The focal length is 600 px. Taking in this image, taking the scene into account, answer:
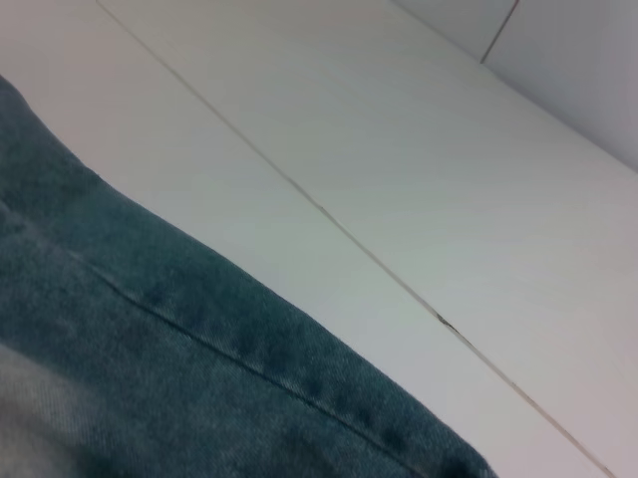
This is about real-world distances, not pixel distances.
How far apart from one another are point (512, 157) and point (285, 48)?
0.262m

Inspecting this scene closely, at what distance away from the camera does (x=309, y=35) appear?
697mm

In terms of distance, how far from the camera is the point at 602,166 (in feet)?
2.296

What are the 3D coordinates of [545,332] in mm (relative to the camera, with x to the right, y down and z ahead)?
(141, 59, 389)

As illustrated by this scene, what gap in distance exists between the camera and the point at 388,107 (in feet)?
1.988

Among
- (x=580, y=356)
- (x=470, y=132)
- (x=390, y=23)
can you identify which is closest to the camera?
(x=580, y=356)

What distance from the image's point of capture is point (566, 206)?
57.6 centimetres

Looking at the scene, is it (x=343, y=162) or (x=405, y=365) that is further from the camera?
(x=343, y=162)

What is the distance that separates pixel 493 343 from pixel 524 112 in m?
0.489

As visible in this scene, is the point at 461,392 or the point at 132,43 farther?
the point at 132,43

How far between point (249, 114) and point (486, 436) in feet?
0.980

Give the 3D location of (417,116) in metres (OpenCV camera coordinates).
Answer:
(0.094, -0.128, 0.620)

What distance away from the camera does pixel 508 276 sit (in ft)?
1.404

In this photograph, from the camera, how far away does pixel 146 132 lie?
1.308 feet

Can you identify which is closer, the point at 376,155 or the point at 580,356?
the point at 580,356

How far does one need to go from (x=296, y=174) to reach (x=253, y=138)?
1.90 inches

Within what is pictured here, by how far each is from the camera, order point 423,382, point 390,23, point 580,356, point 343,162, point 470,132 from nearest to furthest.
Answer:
point 423,382 → point 580,356 → point 343,162 → point 470,132 → point 390,23

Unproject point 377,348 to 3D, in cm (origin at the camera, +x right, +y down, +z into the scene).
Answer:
(2.7, 5.7, 31.8)

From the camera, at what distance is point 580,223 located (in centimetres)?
55.6

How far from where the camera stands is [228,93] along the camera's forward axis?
493 mm

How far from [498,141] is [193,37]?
0.330 meters

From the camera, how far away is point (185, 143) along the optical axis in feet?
1.332

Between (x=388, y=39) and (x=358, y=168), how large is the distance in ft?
1.323
